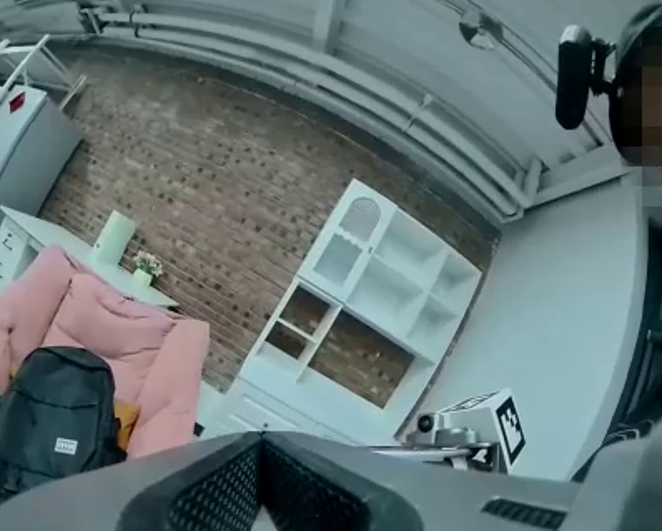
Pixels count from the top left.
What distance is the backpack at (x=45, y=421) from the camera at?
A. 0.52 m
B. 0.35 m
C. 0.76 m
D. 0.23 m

D. 0.23 m

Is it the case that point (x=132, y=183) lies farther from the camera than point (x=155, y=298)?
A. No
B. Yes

B. Yes

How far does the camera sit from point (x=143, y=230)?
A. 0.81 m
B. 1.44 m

B. 1.44 m

